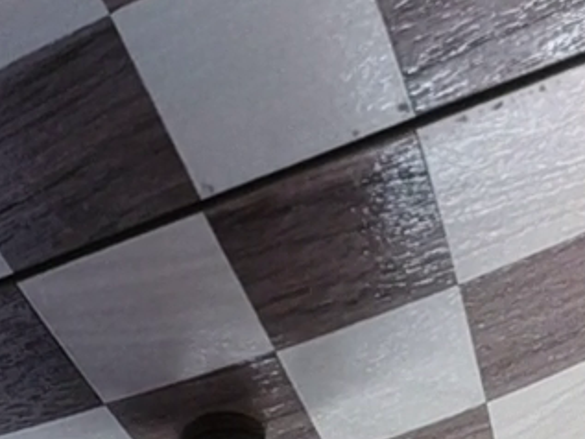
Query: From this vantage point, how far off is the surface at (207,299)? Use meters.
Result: Its depth is about 0.096 meters.
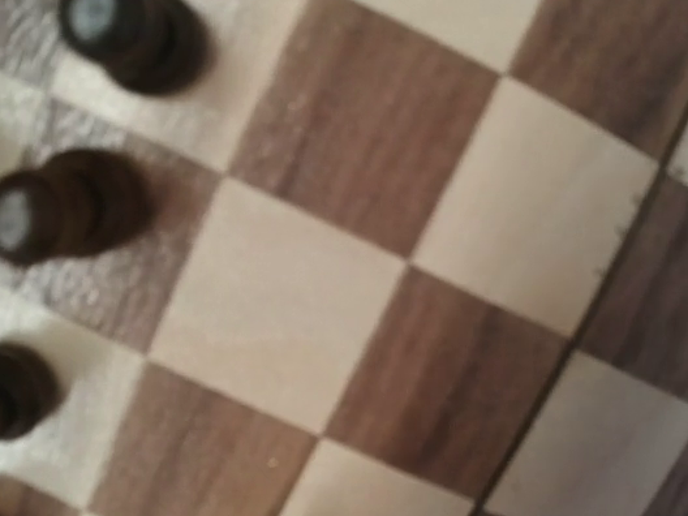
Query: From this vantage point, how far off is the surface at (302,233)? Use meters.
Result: Its depth is about 0.096 meters.
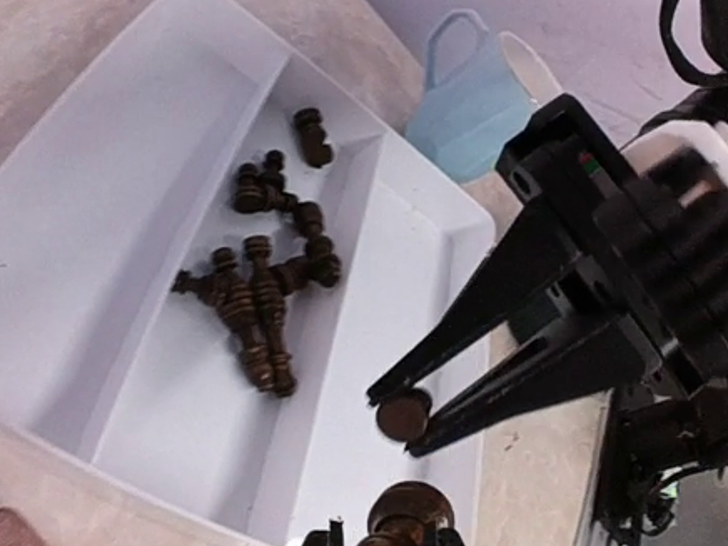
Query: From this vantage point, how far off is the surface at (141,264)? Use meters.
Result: Its depth is about 0.251 meters.
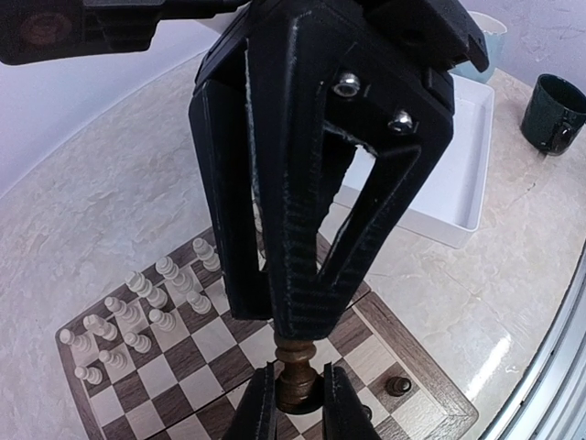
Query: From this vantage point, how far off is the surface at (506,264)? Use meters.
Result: Its depth is about 0.280 meters.
